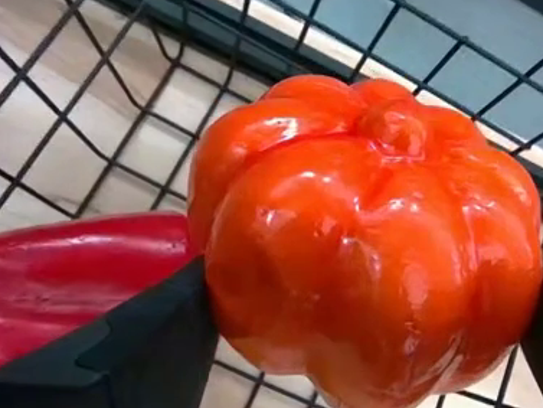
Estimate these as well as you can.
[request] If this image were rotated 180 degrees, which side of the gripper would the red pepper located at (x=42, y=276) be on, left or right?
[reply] Right.
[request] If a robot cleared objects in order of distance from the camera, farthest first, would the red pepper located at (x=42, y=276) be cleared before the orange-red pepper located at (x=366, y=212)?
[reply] Yes.
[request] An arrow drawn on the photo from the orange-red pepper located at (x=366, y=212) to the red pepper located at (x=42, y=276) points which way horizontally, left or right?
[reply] Left.
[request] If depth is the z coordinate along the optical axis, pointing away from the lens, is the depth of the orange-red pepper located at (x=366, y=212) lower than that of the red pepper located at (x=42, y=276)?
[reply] Yes.
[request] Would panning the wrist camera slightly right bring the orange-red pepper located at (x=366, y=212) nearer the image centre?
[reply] Yes.
